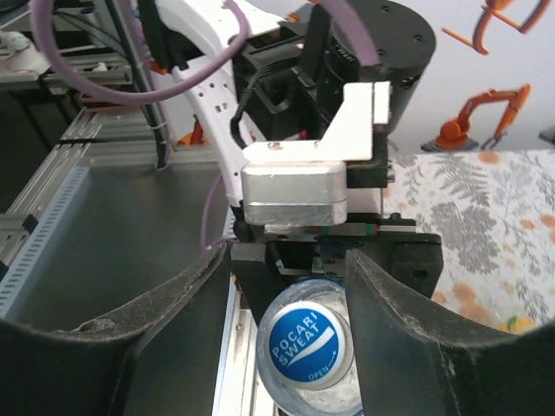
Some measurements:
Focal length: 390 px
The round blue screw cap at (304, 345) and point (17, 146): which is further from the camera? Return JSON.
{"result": "point (17, 146)"}
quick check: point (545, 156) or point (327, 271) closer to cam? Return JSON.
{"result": "point (327, 271)"}
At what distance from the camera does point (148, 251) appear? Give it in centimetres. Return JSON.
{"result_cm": 69.6}
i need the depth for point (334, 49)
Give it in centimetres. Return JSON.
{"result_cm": 20.6}
